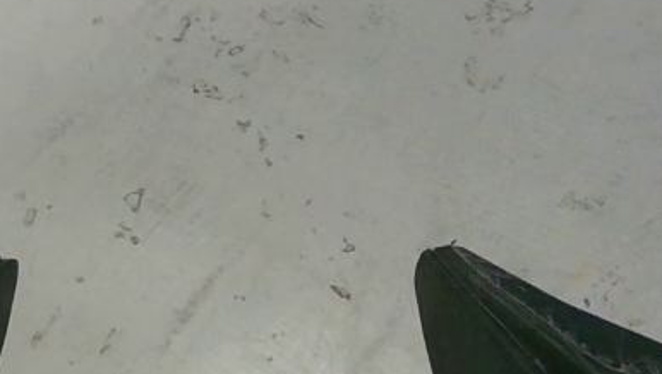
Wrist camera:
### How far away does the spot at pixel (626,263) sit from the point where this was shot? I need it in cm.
I'd estimate 35.6 centimetres.

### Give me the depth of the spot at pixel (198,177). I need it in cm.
It's roughly 39.6 centimetres from the lens.

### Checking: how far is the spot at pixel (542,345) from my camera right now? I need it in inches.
Approximately 3.8 inches.

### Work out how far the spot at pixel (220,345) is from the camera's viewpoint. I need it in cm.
About 34.7 centimetres.

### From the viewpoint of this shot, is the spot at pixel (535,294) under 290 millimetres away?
yes

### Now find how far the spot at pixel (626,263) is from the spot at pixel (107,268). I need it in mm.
About 246 millimetres apart.

